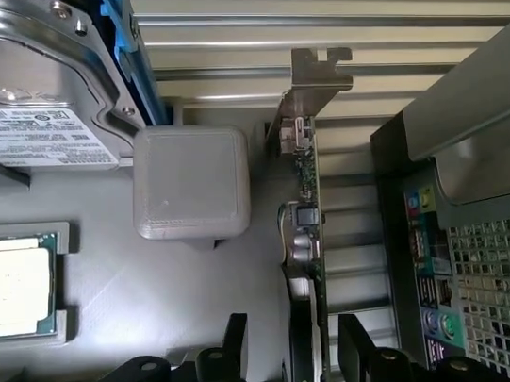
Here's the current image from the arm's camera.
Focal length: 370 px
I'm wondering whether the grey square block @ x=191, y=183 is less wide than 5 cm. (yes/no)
yes
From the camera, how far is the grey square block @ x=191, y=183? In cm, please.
9 cm
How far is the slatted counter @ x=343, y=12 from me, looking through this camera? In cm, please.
28 cm
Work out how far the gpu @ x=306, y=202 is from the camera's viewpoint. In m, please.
0.16 m
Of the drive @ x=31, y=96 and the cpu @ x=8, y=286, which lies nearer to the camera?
the drive
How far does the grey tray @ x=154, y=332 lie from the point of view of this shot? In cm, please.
21 cm
